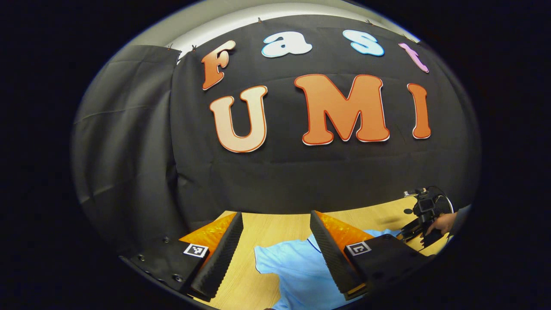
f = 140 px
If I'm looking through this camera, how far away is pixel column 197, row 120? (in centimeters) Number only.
65.6
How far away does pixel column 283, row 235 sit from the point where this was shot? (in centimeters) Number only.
47.2
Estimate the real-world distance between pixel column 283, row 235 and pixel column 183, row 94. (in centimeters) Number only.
100.5
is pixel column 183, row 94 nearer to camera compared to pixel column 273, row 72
No
